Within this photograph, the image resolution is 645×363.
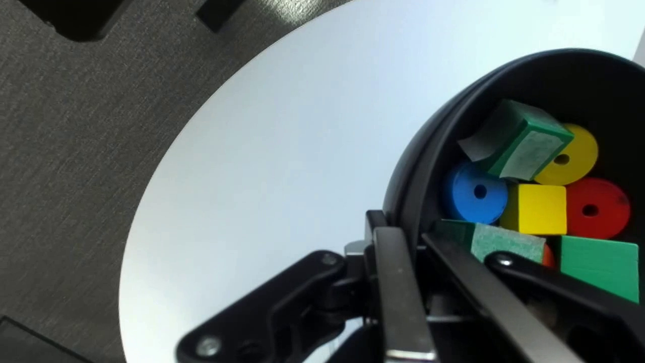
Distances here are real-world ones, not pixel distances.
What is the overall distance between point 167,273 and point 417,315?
476 millimetres

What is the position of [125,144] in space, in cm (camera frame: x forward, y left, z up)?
(117.2, 62.8, 12.4)

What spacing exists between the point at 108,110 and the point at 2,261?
686 mm

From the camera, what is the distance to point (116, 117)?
1.140 metres

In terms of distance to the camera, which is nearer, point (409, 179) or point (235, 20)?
point (409, 179)

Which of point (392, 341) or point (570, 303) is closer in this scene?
point (392, 341)

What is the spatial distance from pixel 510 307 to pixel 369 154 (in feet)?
1.205

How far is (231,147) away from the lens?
43.8 cm

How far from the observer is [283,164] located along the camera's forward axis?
44.9cm

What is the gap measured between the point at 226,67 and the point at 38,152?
0.658m

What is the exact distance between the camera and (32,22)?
1.039m

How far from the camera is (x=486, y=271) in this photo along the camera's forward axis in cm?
10.7

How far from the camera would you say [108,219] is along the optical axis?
125.5 cm

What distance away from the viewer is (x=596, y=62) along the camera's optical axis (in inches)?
6.39

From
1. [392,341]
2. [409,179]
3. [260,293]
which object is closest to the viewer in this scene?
[392,341]

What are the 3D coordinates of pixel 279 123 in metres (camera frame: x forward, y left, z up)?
(0.432, 0.052, 0.070)

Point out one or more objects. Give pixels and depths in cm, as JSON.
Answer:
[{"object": "black bowl", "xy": [599, 86], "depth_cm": 17.2}, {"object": "blocks", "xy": [542, 209], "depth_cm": 18.3}]

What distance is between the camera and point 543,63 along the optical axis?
0.538 feet
